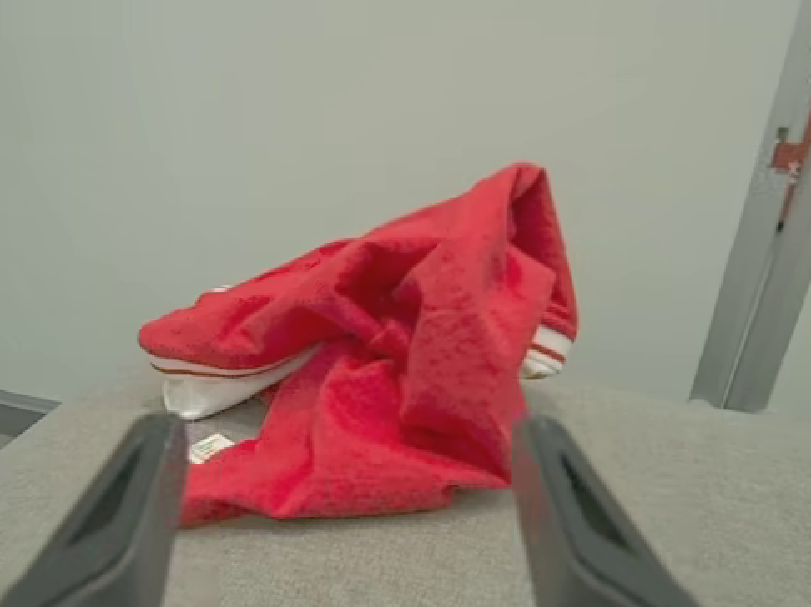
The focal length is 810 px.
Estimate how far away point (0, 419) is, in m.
1.080
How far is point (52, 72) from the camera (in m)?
0.851
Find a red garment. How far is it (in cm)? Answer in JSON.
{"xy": [418, 300], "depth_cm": 36.2}
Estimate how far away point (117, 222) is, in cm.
90.5
